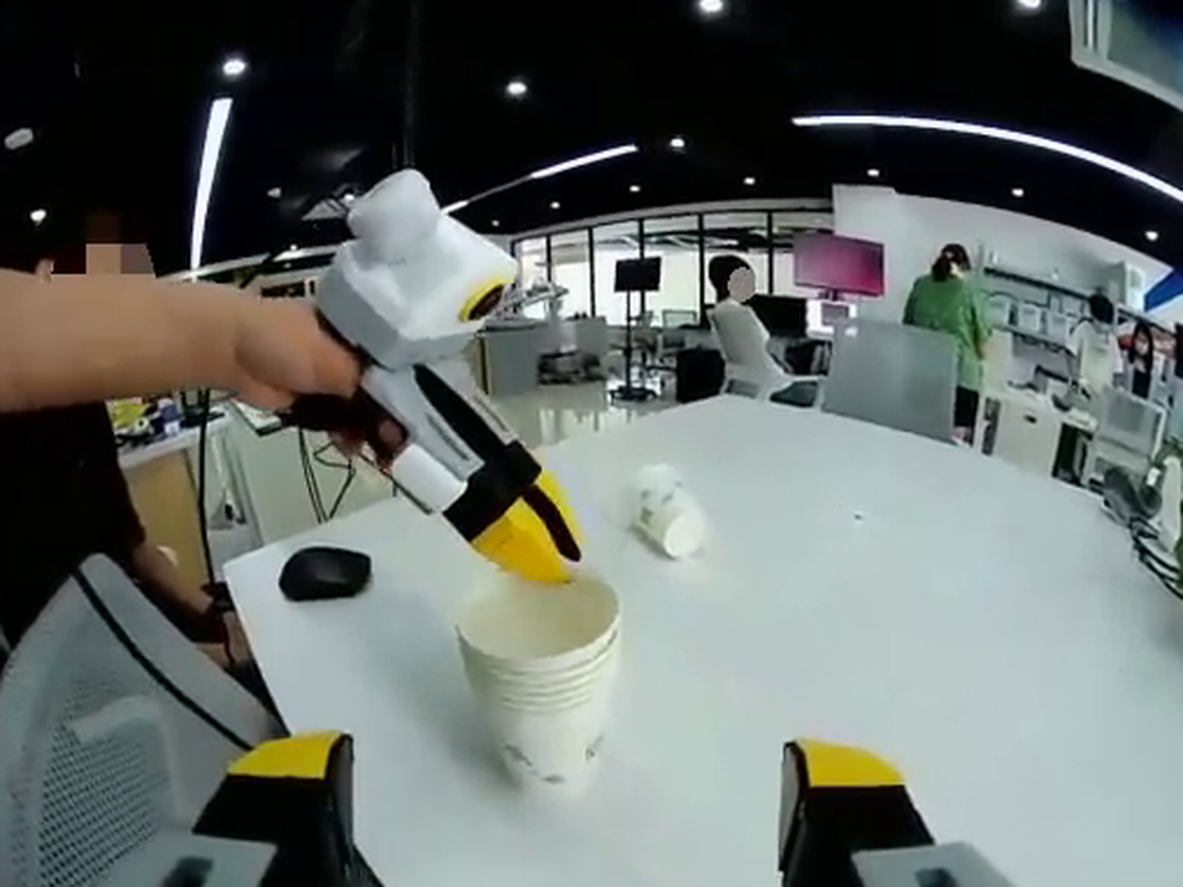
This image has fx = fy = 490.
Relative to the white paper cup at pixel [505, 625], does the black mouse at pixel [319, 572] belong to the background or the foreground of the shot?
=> the background
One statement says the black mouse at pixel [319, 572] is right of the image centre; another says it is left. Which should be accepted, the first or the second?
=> the second
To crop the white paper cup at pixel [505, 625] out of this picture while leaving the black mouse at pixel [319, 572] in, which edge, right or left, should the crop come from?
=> right
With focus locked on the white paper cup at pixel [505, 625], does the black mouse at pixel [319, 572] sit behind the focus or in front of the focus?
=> behind the focus
